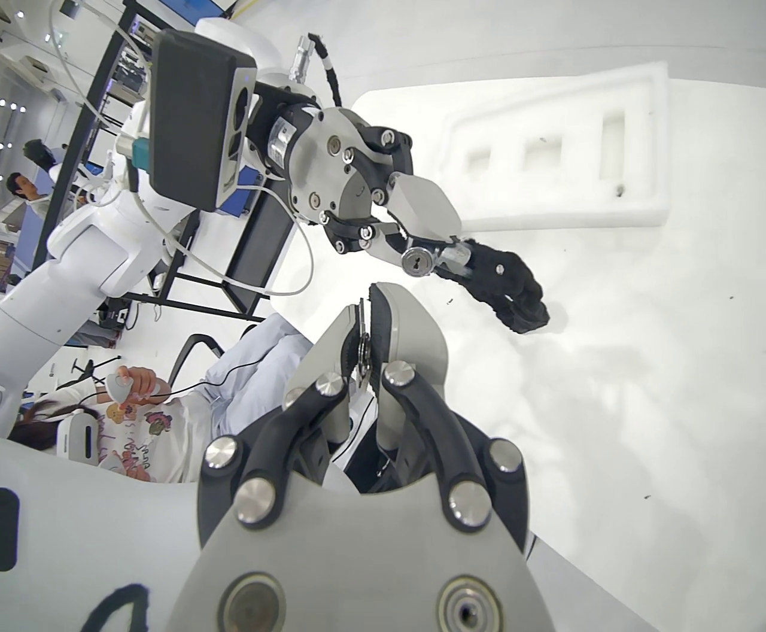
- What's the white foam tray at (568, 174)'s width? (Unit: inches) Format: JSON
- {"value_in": 12}
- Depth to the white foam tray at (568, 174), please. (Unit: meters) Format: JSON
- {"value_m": 0.36}
